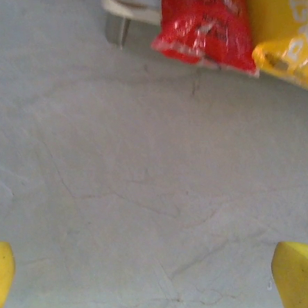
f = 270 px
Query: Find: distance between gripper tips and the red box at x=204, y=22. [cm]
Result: The fingertips are 18 centimetres from the red box at x=204, y=22.
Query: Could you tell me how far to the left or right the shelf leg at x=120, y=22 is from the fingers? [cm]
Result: 2 centimetres left, approximately.
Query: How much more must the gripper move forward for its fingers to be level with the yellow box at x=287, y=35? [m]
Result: 0.16 metres more.
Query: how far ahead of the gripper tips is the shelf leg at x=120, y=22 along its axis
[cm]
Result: Looks like 23 centimetres.
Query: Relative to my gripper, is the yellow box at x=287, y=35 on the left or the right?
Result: Easy: right.
